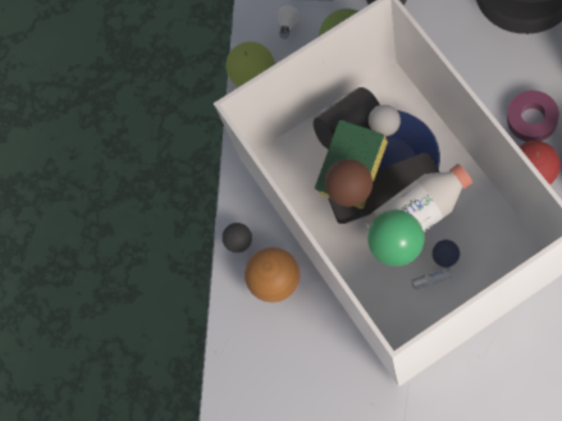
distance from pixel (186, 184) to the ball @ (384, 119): 0.92 m.
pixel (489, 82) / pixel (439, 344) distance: 0.40 m.
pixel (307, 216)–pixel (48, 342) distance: 0.89 m.
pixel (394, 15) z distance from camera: 1.28 m.
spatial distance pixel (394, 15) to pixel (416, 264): 0.32 m.
